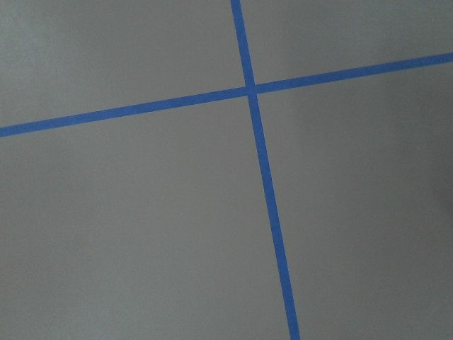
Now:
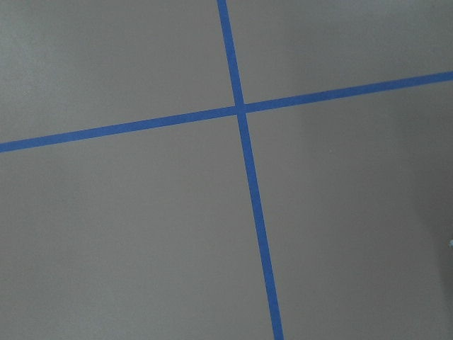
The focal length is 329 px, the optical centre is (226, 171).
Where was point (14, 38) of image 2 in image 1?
[13, 17]
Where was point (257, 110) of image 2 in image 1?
[269, 91]
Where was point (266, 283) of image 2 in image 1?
[279, 269]
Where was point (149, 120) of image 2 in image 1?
[156, 101]
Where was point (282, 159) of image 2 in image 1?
[294, 141]
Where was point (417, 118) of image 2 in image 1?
[433, 98]
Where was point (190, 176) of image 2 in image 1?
[200, 160]
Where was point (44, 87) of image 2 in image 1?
[46, 68]
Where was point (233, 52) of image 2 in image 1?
[242, 30]
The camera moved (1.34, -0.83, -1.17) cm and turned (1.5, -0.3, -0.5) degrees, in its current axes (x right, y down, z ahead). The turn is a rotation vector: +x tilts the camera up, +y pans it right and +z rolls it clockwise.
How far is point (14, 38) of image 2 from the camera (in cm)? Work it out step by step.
In image 1: (13, 17)
Lens distortion: small
Corrected for the turn = (13, 17) rotated by (-1.5, 0.3, 0.5) degrees = (19, 26)
Parallax in y = 26 - 38 = -12 px
Pixels from centre = 26 - 171 = -145 px
Depth = (focal length · move down - pixels from centre · move ahead) / parallax = (329 · (-0.83) - (-145) · (-1.17)) / (-12) = (-273.07 - 169.65) / (-12) = -442.72 / (-12) = 36.9 cm
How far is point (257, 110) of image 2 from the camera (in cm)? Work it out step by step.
In image 1: (269, 91)
Lens distortion: small
Corrected for the turn = (269, 91) rotated by (-1.5, 0.3, 0.5) degrees = (271, 100)
Parallax in x = 271 - 257 = 14 px
Pixels from centre = 271 - 226 = 45 px
Depth = (focal length · move right - pixels from centre · move ahead) / parallax = (329 · 1.34 - 45 · (-1.17)) / 14 = (440.86 - (-52.65)) / 14 = 493.51 / 14 = 35.3 cm
